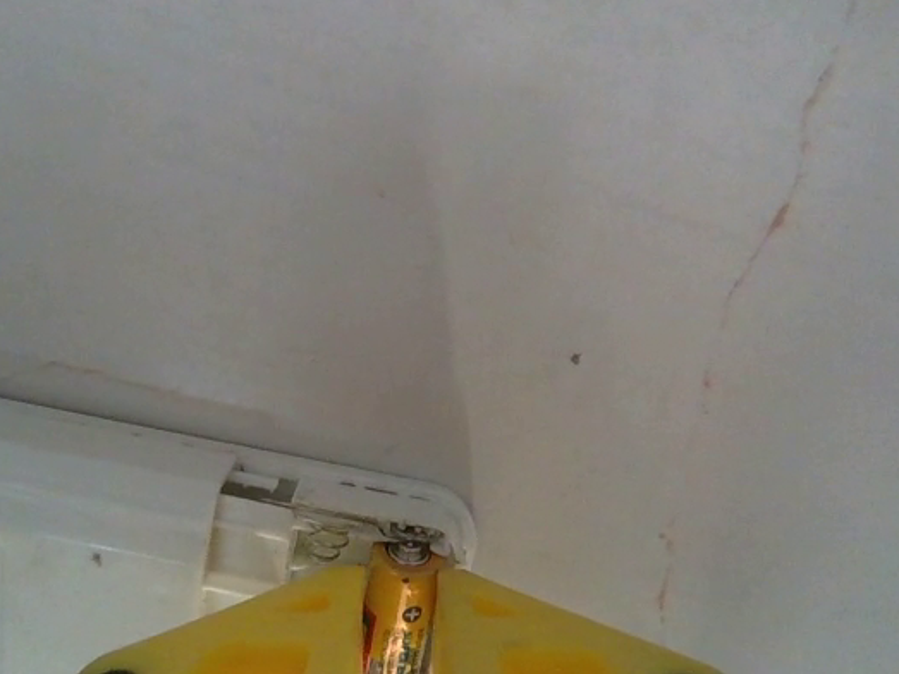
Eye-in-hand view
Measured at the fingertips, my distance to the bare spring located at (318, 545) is 1.5 cm.
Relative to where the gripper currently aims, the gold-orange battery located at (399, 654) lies 0.0 cm left and 0.4 cm down.
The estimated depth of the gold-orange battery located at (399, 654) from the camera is 9.1 cm.
